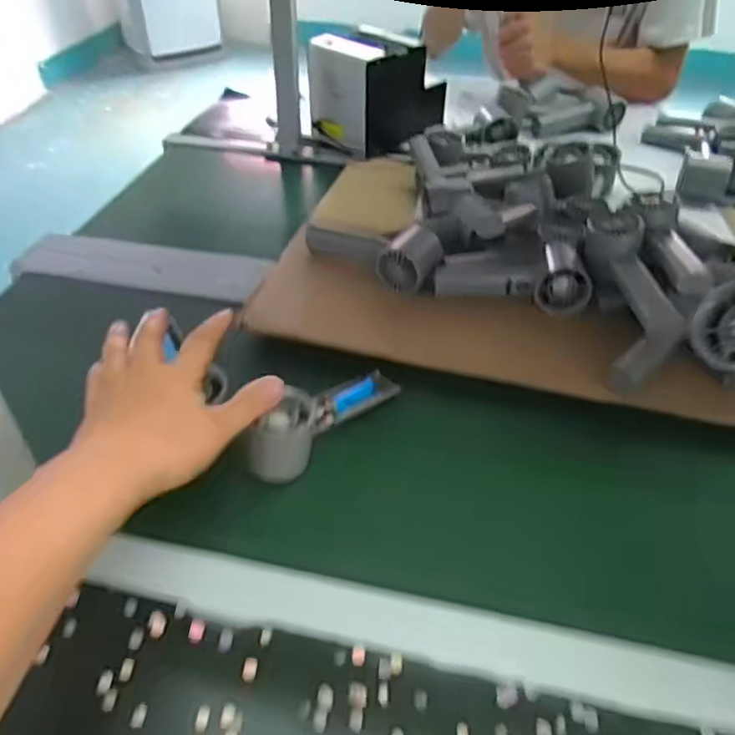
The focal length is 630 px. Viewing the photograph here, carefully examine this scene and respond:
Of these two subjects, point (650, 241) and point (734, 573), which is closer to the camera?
point (734, 573)

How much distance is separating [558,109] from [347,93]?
366mm

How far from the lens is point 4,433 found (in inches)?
15.78

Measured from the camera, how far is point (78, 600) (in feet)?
1.43

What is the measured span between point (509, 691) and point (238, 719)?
0.17 meters

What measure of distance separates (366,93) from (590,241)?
42.8 cm

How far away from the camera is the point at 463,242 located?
0.76 metres

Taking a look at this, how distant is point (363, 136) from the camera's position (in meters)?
0.96

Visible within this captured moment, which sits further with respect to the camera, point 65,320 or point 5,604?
point 65,320

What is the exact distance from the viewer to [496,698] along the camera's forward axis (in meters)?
0.38

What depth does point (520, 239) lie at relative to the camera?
72.8cm

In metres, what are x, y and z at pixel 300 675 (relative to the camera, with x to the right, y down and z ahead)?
(-0.042, 0.192, 0.394)

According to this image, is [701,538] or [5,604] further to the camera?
[701,538]

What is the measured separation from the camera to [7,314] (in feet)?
2.29

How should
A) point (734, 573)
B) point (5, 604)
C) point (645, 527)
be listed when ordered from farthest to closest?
point (645, 527) → point (734, 573) → point (5, 604)

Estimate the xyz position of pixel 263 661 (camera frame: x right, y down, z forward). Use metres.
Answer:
(-0.066, 0.187, 0.402)

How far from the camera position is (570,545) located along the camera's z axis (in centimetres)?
72.2

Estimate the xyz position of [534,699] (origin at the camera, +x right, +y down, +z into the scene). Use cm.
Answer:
(10.1, 20.2, 38.3)

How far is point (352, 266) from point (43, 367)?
37.2cm

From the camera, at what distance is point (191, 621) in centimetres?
42.0

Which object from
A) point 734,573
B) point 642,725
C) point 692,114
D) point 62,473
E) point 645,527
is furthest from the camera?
point 692,114

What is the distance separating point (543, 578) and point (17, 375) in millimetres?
639

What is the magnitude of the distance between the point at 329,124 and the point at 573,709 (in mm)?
894
